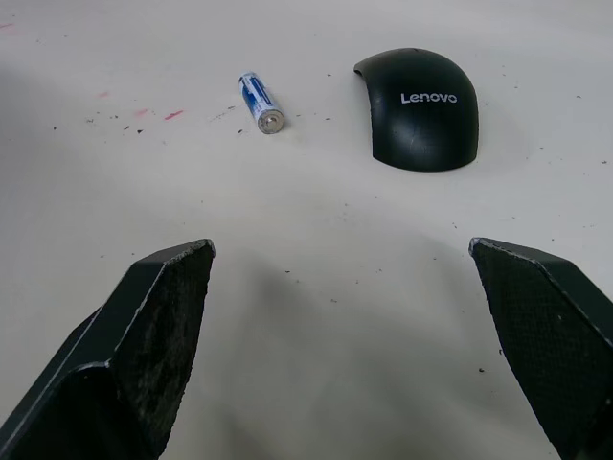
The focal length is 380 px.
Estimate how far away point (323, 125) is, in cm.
19.9
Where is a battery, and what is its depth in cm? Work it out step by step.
Position in the image: (269, 117)
Edge pixels: (249, 108), (270, 98)
Size in pixels = √((270 − 249)² + (108 − 98)²) = 23 px
True size ≈ 1.2 cm
Depth = focal length × true size / size in pixels = 380 × 1.2 / 23 = 19.8 cm
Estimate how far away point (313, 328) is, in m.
0.118
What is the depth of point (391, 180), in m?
0.168
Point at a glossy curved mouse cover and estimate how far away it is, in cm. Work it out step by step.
Position in the image: (424, 112)
Edge pixels: (371, 120), (475, 98)
Size in pixels = √((475 − 371)² + (120 − 98)²) = 106 px
True size ≈ 5.1 cm
Depth = focal length × true size / size in pixels = 380 × 5.1 / 106 = 18.3 cm
